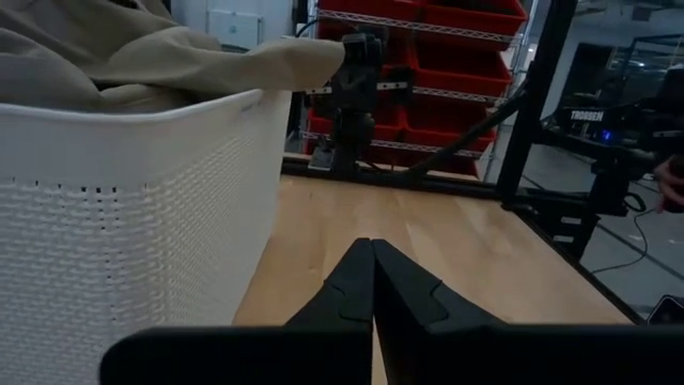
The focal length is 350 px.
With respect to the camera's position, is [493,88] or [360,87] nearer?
[360,87]

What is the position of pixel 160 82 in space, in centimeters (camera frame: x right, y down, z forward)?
(-12.1, -7.4, 22.6)

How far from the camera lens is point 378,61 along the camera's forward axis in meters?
0.590

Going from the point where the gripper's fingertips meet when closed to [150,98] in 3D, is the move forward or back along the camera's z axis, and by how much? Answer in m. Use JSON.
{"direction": "forward", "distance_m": 0.116}

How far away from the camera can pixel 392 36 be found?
1.970 meters

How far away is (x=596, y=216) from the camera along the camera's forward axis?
78.0 cm

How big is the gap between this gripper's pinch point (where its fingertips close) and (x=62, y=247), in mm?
122

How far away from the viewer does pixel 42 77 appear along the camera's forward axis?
181 millimetres

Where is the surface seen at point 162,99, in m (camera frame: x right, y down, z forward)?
(-0.122, -0.064, 0.231)

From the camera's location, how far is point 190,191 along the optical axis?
6.27 inches

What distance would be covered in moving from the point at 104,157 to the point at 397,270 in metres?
0.106

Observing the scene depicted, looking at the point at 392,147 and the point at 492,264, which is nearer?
the point at 492,264

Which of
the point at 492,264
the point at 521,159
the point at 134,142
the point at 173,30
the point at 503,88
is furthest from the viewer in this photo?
the point at 503,88

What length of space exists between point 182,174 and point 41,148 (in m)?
0.046

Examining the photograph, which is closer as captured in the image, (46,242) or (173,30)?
(46,242)

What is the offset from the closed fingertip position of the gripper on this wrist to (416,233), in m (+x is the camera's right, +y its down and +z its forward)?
(0.105, 0.042, 0.447)

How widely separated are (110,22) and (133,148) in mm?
177

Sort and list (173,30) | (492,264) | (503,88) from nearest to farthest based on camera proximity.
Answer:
(173,30), (492,264), (503,88)

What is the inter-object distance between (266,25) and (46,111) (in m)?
3.768

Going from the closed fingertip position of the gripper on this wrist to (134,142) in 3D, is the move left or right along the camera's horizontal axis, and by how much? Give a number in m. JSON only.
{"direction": "left", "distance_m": 0.085}

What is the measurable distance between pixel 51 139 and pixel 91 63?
15.8cm

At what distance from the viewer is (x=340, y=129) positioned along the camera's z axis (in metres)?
0.721

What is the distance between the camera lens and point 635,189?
0.782m

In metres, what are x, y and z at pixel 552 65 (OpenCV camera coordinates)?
(0.409, -0.257, 0.676)

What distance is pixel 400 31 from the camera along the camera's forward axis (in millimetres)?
1949

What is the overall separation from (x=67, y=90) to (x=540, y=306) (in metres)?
0.487

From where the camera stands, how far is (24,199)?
0.123 m
